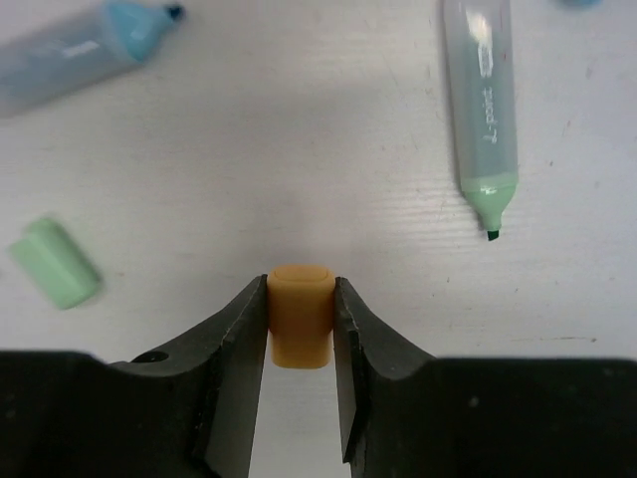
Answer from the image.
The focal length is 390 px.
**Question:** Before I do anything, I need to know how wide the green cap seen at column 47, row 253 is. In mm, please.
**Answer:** 26

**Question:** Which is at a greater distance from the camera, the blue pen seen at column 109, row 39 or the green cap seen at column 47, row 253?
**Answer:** green cap

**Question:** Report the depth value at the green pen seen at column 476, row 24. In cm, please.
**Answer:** 14.9

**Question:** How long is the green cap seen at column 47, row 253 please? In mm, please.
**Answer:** 43

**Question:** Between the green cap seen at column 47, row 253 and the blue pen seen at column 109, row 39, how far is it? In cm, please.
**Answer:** 10.2

